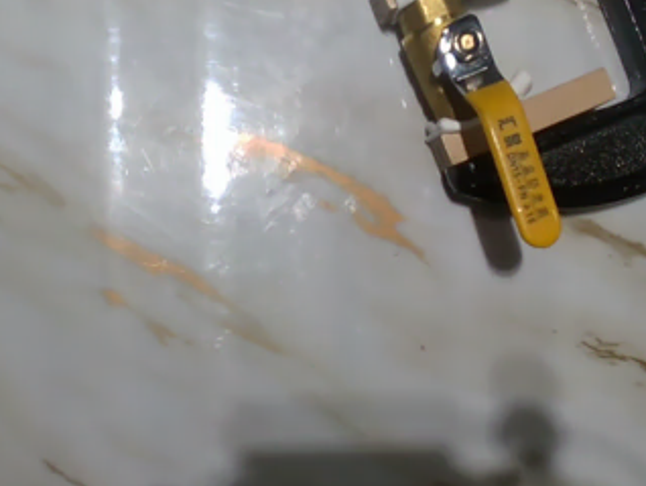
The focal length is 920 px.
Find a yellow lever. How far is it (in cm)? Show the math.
Position in the image: (494, 100)
Opposite edges: (488, 86), (551, 245)
Size in pixels = √((551 − 488)² + (245 − 86)²) = 171 px
True size ≈ 6.8 cm
Depth = focal length × true size ÷ size in pixels = 920 × 6.8 ÷ 171 = 36.6 cm
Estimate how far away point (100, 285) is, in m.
0.427
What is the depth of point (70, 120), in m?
0.425
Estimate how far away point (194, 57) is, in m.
0.425
